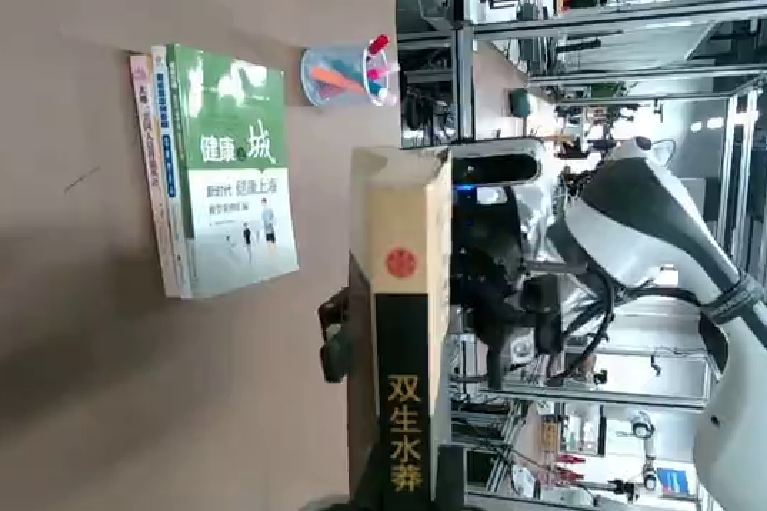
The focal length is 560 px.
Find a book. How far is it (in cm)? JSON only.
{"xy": [142, 64], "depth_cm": 50.5}
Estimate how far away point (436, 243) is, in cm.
10.0
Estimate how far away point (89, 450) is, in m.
0.479
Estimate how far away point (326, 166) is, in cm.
86.0
